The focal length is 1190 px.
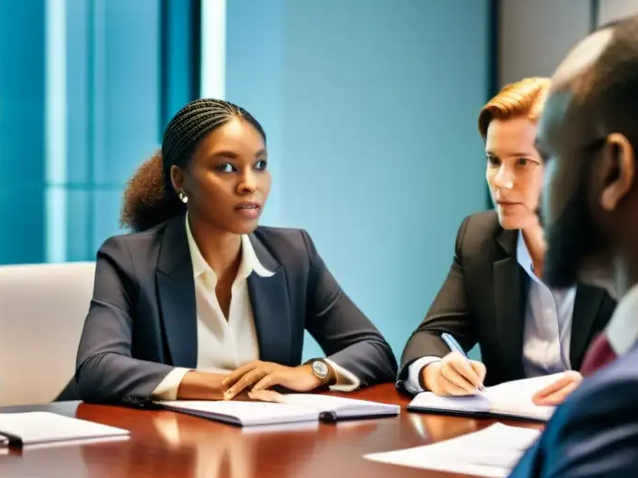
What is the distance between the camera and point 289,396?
2.67 metres

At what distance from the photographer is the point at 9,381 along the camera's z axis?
10.6ft

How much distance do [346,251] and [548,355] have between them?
2986mm

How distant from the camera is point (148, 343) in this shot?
3.04 meters

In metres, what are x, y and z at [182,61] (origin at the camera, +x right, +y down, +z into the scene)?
(-0.63, -0.82, 5.52)

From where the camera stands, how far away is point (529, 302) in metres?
3.03

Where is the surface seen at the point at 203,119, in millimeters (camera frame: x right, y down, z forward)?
(-308, -320, 3174)

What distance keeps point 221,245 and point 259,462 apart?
130 centimetres

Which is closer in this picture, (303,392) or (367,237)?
(303,392)

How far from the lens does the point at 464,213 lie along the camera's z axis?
21.1 ft

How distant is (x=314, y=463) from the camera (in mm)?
1961

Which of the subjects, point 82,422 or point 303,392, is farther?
point 303,392

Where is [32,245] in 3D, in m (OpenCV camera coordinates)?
(-1.23, 0.03, 5.06)

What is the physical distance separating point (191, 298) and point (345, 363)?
1.46 feet

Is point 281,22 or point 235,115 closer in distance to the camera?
point 235,115

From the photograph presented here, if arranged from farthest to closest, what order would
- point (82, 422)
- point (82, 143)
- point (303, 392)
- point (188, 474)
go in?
1. point (82, 143)
2. point (303, 392)
3. point (82, 422)
4. point (188, 474)

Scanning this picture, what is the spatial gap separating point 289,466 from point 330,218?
3.93 m

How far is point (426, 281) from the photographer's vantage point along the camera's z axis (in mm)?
6312

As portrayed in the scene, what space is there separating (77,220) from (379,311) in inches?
67.0

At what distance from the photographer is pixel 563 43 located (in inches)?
238

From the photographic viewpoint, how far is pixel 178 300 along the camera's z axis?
306cm

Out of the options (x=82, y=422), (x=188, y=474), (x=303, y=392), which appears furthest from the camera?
(x=303, y=392)

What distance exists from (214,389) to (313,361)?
326mm
